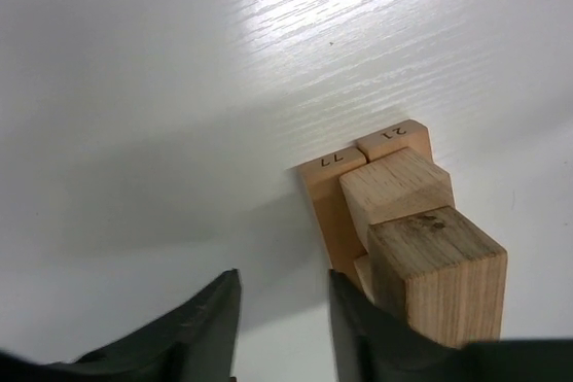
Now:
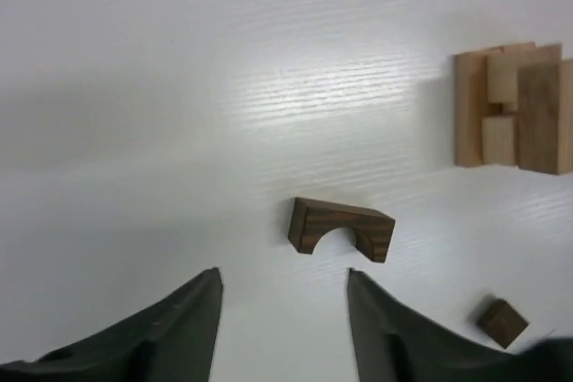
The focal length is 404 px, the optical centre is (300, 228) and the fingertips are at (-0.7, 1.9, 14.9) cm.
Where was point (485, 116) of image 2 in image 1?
[355, 257]
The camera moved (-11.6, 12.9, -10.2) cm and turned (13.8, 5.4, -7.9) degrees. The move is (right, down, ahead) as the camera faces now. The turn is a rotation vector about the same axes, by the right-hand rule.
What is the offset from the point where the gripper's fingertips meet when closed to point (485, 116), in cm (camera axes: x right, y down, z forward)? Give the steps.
In image 1: (355, 257)
Lens distortion: small
With the camera's turn undone = (355, 257) rotated by (-13.8, -5.4, 7.9) degrees = (307, 363)
Parallax in y = 363 - 116 = 247 px
Pixels from centre = 363 - 228 = 135 px
Depth = (focal length * move down - pixels from centre * move ahead) / parallax = (404 * 12.9 - 135 * (-10.2)) / 247 = (5211.6 - (-1377)) / 247 = 6588.6 / 247 = 26.7 cm
Right of the camera = (x - centre x) * depth / focal length = (485 - 300) * 26.7 / 404 = 12.2 cm
Down from the camera = (y - centre y) * depth / focal length = (116 - 228) * 26.7 / 404 = -7.4 cm
Offset = (right, down, depth) - fingertips = (12.2, -7.4, 26.7) - (-0.7, 1.9, 14.9) = (12.9, -9.3, 11.8) cm
Would the fingertips close on that exact spot? no
